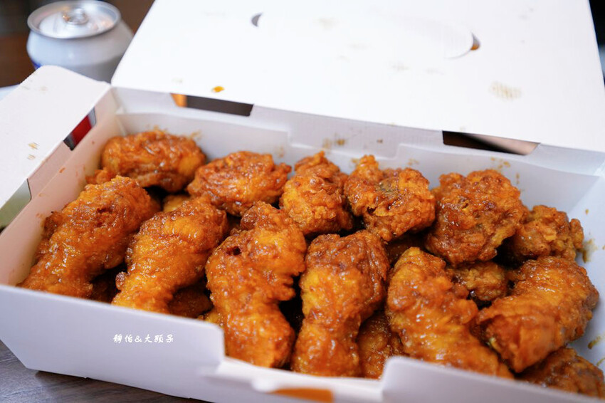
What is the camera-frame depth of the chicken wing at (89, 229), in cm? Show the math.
Edges: (136, 180), (35, 290)
True span across the line of sight ≈ 8.4 cm
Span in the image = sqrt((136 - 35)^2 + (290 - 180)^2) = 149 px
Focal length ≈ 470 px
Depth = focal length * true span / span in the image = 470 * 8.4 / 149 = 26.5 cm
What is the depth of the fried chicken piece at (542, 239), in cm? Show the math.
Edges: (501, 246), (582, 246)
True span across the line of sight ≈ 4.8 cm
Span in the image = 582 - 501 = 81 px
Depth = focal length * true span / span in the image = 470 * 4.8 / 81 = 27.9 cm
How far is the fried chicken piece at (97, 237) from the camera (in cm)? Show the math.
Edges: (134, 179), (33, 289)
True span across the line of sight ≈ 8.4 cm
Span in the image = sqrt((134 - 33)^2 + (289 - 179)^2) = 149 px
Depth = focal length * true span / span in the image = 470 * 8.4 / 149 = 26.5 cm
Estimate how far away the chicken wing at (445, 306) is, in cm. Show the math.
Edges: (410, 247), (483, 374)
True span across the line of sight ≈ 7.3 cm
Span in the image = sqrt((483 - 410)^2 + (374 - 247)^2) = 146 px
Depth = focal length * true span / span in the image = 470 * 7.3 / 146 = 23.5 cm
